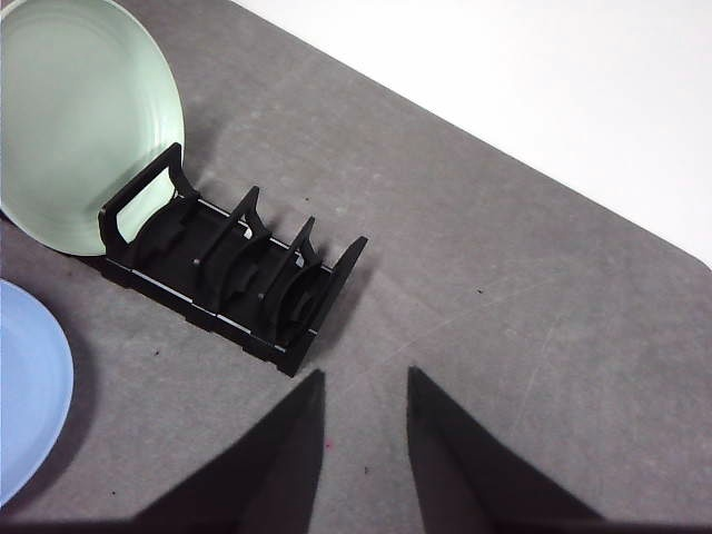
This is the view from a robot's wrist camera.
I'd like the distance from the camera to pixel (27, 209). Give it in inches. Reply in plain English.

That's 14.2 inches.

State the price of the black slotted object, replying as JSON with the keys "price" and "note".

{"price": null, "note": "The price can't be told from the photo."}

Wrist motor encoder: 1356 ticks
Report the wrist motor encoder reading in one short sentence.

The wrist motor encoder reads 1356 ticks.

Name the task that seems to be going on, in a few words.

Probably putting plates in a rack.

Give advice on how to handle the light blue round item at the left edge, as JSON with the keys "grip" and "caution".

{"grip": "Pinch it by the rim with one finger on each side.", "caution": "Lift it slowly and keep a steady, gentle hold so it doesn't slip."}

